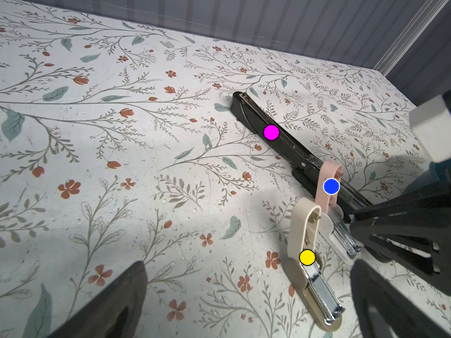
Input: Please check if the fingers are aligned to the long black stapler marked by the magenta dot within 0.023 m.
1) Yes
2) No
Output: 2) No
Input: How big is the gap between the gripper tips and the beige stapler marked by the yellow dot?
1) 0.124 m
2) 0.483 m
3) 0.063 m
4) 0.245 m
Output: 1) 0.124 m
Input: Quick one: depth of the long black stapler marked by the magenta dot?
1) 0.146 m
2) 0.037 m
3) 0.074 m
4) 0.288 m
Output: 4) 0.288 m
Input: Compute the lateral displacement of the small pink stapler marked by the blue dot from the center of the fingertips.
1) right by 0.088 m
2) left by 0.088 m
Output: 1) right by 0.088 m
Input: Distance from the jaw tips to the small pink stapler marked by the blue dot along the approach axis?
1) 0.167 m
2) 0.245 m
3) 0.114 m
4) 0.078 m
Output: 3) 0.114 m
